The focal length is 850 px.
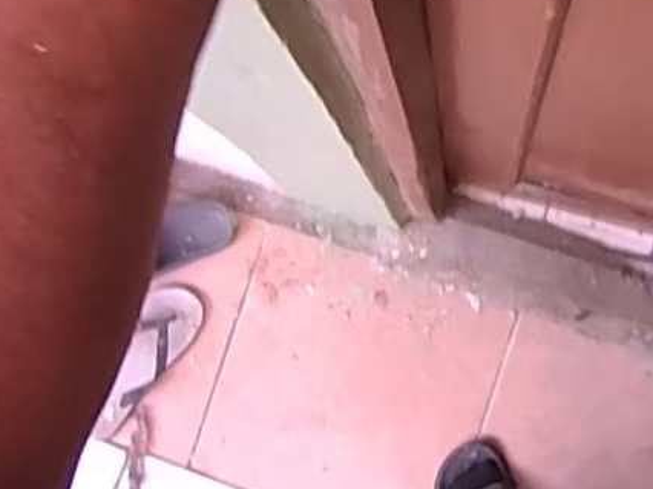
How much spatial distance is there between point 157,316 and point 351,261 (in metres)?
0.314

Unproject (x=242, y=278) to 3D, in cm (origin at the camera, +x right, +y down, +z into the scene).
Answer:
(-13.1, 5.5, 135.6)

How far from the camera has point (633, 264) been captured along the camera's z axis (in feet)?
4.015

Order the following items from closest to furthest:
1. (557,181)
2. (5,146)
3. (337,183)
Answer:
(5,146)
(557,181)
(337,183)

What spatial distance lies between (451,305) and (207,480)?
0.480 m

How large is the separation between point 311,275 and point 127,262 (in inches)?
46.72

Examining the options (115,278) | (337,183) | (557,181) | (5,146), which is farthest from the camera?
(337,183)

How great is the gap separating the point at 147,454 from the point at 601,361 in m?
0.726

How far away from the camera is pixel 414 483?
1.298m

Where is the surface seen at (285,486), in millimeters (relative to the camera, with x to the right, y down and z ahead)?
(-63, 380, 1328)

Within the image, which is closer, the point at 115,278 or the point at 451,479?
the point at 115,278

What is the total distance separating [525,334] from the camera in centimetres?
126.0

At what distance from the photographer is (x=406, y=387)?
1304mm

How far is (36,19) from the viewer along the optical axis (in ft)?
0.371

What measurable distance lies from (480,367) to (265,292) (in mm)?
355

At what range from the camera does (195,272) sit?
4.453 ft

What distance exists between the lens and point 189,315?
4.441 ft

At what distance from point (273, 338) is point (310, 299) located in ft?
0.276

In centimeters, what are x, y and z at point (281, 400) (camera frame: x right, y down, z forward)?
(-7.0, 24.7, 134.1)

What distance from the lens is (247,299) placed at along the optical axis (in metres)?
1.358

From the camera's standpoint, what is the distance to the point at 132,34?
119 mm

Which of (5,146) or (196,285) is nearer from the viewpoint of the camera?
(5,146)

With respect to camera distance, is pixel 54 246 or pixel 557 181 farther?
pixel 557 181
